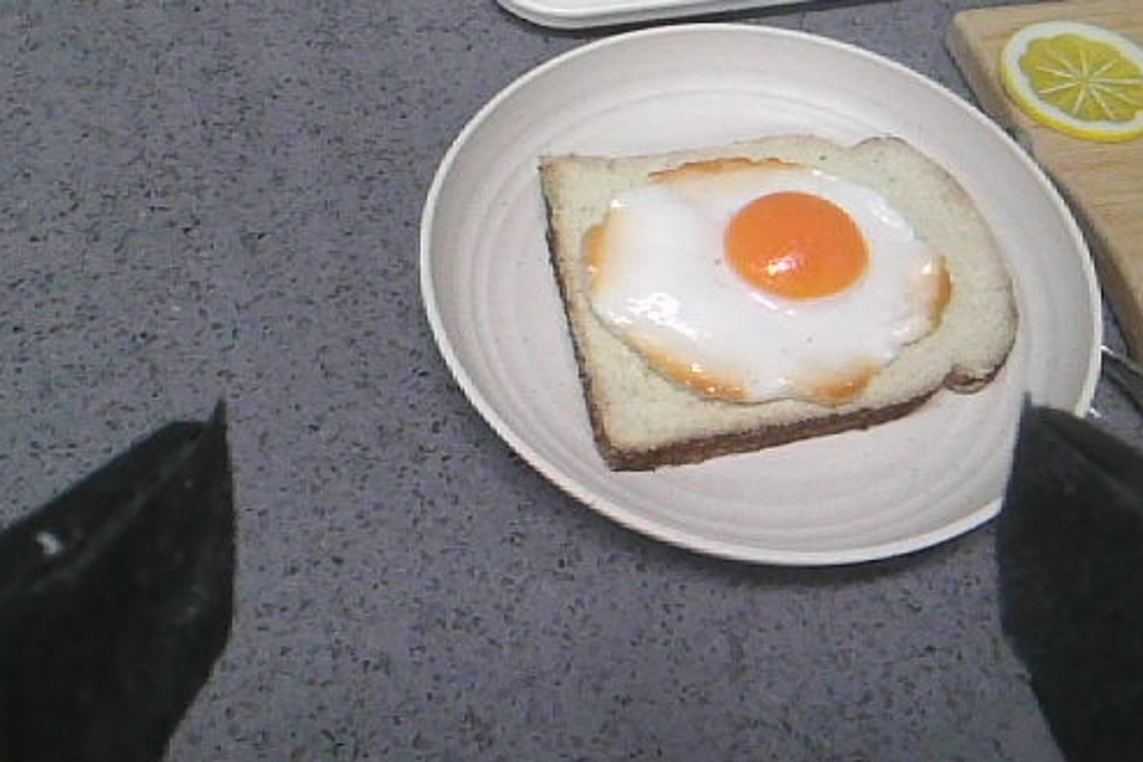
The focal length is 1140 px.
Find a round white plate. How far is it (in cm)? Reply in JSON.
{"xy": [893, 489], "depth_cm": 31.0}
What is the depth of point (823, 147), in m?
0.37
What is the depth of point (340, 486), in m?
0.30
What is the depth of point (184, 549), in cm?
9.0
